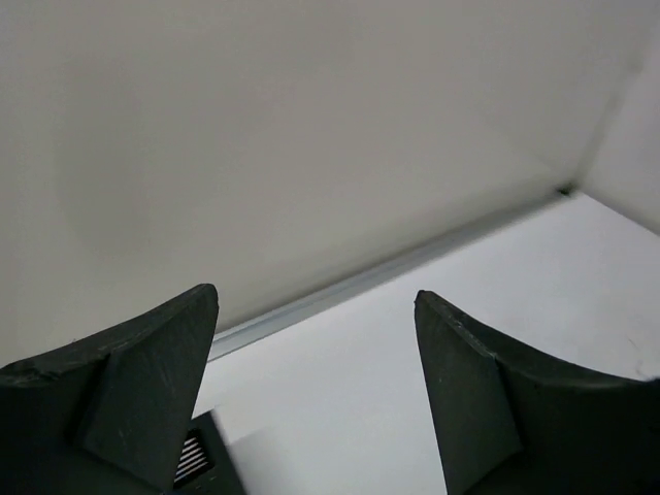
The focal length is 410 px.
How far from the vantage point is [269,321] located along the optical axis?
0.641 m

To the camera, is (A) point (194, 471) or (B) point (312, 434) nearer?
(A) point (194, 471)

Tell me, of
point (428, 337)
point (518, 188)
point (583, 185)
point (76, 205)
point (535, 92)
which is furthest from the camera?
point (583, 185)

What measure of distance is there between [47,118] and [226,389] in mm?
383

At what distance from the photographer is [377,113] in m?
0.523

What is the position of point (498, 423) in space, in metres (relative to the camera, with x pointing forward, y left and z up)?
(0.074, -0.031, -0.032)

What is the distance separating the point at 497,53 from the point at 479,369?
59.3 cm

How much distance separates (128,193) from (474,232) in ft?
2.034

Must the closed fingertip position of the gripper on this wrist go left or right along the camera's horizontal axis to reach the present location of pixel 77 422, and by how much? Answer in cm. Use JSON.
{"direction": "left", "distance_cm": 3.7}

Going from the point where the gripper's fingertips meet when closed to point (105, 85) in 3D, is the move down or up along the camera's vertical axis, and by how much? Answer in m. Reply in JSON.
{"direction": "up", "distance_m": 0.163}

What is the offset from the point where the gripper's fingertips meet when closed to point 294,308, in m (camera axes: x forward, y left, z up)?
(0.508, 0.052, -0.077)

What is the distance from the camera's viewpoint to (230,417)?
0.526m

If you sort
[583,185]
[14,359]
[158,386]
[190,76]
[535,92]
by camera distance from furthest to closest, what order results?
[583,185] → [535,92] → [14,359] → [190,76] → [158,386]

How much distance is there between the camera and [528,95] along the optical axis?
649 millimetres

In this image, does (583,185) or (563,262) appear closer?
(563,262)

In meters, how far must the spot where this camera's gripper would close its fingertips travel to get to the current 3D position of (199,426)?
0.311

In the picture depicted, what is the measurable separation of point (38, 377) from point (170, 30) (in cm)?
36.8

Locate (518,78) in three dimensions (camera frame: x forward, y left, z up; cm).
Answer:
(61.0, -28.6, 26.2)

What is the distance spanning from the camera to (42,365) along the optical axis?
7.4 cm

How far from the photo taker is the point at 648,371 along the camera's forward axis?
0.579m

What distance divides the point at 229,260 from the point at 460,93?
1.319 feet

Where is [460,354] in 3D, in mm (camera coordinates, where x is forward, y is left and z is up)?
(96, -31, -24)

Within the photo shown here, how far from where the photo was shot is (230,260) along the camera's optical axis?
56.5 centimetres

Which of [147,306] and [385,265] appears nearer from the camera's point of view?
[147,306]

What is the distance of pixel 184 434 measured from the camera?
0.392 feet

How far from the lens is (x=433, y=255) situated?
2.455 feet

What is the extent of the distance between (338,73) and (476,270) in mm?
434
